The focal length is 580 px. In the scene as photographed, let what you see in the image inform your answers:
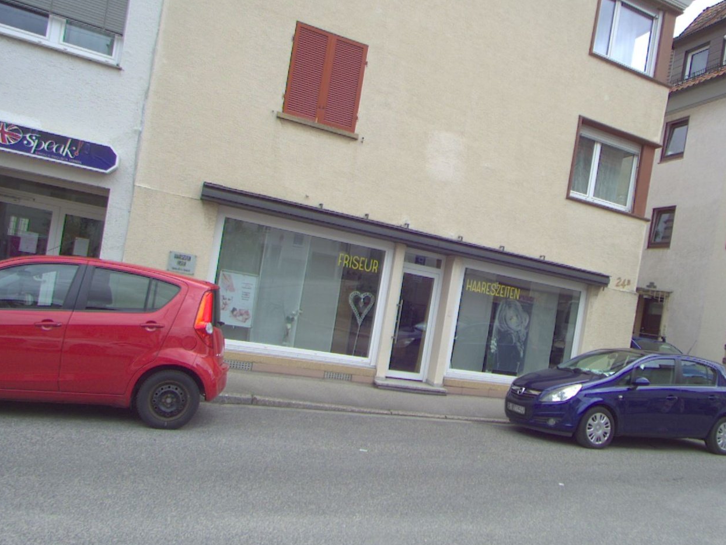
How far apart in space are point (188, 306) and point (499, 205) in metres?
6.82

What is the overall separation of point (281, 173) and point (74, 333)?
4889 mm

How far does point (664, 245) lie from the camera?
59.8 ft

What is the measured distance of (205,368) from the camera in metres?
6.11

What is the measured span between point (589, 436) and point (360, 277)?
6.61 meters

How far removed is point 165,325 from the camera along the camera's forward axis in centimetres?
606

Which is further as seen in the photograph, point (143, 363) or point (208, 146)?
point (208, 146)

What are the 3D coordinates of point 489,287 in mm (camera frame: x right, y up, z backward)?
(2594, -299, -11525)

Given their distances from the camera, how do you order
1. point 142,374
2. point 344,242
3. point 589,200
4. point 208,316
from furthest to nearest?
point 589,200, point 344,242, point 208,316, point 142,374

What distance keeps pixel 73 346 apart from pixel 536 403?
5.65 meters

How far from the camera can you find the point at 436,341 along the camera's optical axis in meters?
11.0

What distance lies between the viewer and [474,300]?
11457 millimetres

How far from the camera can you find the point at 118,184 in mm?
9278

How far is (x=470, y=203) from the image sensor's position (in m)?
10.9

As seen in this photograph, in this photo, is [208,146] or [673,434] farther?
[208,146]

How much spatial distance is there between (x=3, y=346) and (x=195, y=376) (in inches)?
65.3

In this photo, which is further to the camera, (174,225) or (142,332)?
(174,225)

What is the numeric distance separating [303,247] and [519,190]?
14.3 feet

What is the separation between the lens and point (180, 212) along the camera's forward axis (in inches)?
374

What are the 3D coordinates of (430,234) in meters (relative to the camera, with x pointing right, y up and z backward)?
(1.28, 0.67, -10.71)

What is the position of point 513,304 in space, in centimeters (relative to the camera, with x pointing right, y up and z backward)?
(313, -63, -1166)

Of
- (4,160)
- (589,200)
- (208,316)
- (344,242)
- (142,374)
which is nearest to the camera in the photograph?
(142,374)

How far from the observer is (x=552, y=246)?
453 inches
